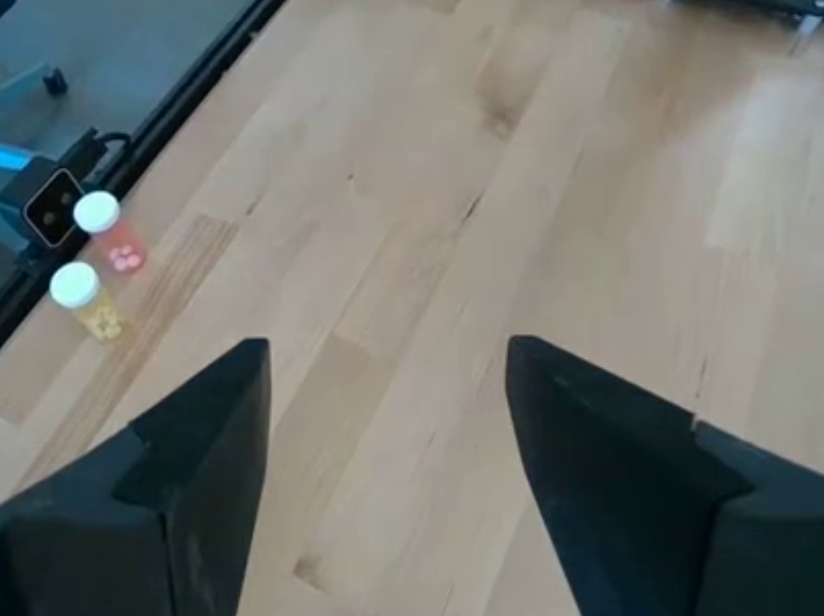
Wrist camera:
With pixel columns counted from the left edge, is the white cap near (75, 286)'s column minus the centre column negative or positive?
negative

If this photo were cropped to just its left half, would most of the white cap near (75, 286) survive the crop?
yes

